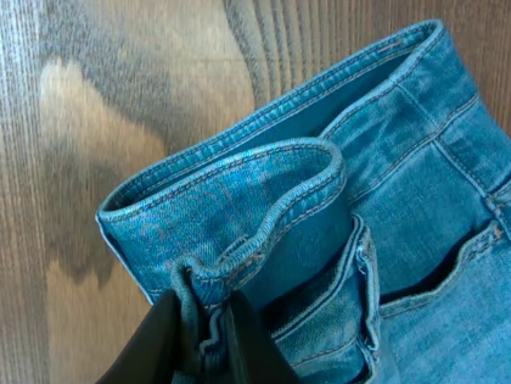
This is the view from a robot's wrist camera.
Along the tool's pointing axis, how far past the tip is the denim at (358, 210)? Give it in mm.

92 millimetres more.

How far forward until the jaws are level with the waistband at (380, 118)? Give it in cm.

Around 10.7 centimetres to go.

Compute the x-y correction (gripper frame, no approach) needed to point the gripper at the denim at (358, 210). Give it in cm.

Go 7.4 centimetres to the right and 2.9 centimetres down.

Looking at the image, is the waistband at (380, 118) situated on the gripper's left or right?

Right, no doubt.

